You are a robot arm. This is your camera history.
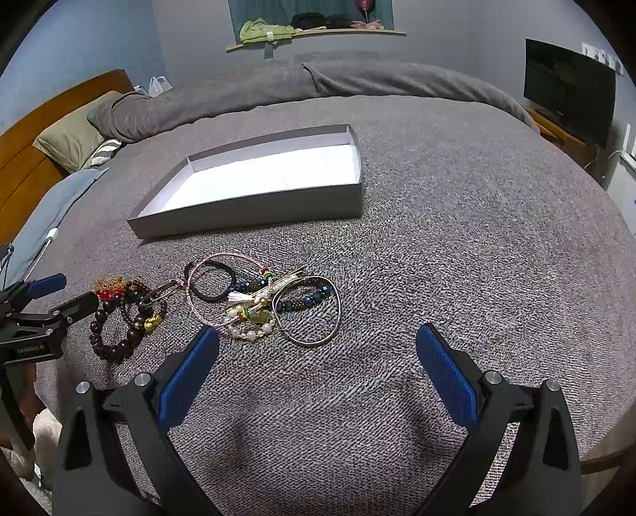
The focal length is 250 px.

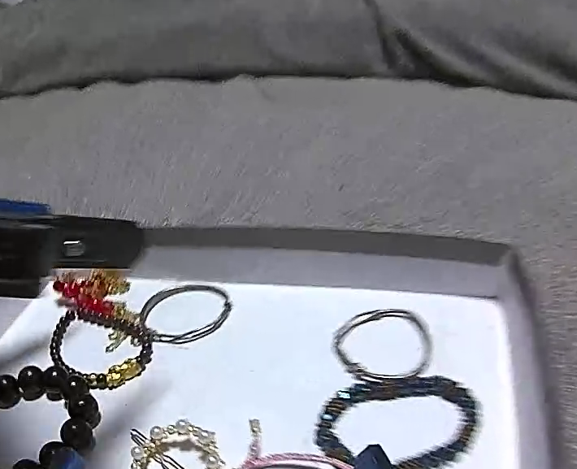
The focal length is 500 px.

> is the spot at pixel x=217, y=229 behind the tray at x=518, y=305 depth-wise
yes
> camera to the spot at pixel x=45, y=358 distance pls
24.7 cm
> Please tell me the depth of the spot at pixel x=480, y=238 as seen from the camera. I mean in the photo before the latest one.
18.4 cm
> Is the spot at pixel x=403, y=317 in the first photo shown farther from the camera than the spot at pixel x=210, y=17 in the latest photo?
no
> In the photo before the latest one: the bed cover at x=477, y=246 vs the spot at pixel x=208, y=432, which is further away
the bed cover at x=477, y=246
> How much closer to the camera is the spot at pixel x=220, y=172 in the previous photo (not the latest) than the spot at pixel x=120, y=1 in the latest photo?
55.7 cm
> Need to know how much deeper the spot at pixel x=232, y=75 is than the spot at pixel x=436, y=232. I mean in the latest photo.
36.1 cm
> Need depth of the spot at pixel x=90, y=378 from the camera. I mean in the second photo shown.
22.5 cm
